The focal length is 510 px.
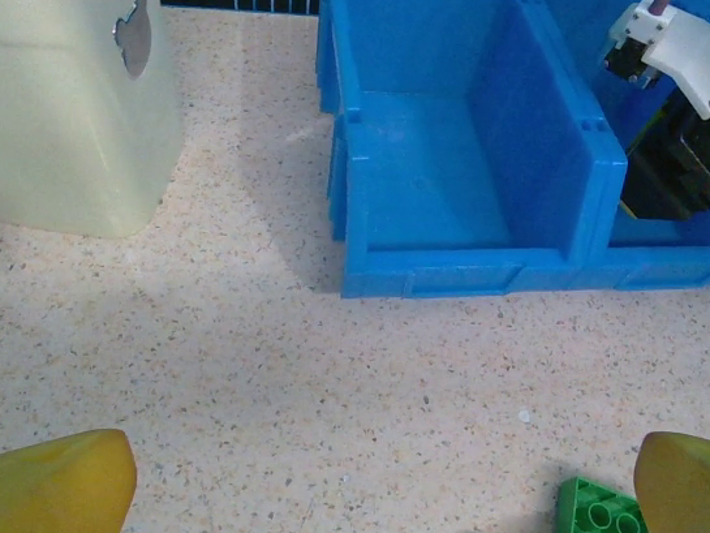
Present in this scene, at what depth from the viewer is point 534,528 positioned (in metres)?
0.278

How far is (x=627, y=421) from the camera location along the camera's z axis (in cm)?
31.9

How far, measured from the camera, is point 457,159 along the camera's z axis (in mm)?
426

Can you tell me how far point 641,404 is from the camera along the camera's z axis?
1.071 ft

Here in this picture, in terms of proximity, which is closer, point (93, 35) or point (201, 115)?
point (93, 35)

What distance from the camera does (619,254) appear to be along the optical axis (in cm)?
32.2

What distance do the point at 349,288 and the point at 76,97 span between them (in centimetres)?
17.4

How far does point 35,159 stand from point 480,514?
1.037 feet

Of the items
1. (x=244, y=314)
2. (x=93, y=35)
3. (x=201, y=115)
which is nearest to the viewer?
(x=93, y=35)

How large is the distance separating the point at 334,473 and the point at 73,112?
0.768ft

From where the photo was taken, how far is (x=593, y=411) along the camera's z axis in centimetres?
32.0

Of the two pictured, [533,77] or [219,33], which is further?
[219,33]

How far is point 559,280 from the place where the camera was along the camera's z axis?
32.8cm

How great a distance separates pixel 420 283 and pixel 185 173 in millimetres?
202

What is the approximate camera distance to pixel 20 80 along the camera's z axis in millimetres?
239

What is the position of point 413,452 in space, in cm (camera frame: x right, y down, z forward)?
(3.4, 10.9, 29.4)

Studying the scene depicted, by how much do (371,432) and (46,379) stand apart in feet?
0.624

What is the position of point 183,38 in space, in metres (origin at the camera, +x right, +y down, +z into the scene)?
(-0.160, -0.213, 0.479)

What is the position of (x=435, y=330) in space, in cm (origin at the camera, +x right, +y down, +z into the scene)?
(5.5, 4.3, 34.0)

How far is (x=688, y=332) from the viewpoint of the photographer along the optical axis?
14.25 inches

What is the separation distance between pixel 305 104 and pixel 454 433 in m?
0.300

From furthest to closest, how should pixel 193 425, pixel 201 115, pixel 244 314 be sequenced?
1. pixel 201 115
2. pixel 244 314
3. pixel 193 425

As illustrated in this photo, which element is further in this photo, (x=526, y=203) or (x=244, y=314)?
(x=526, y=203)
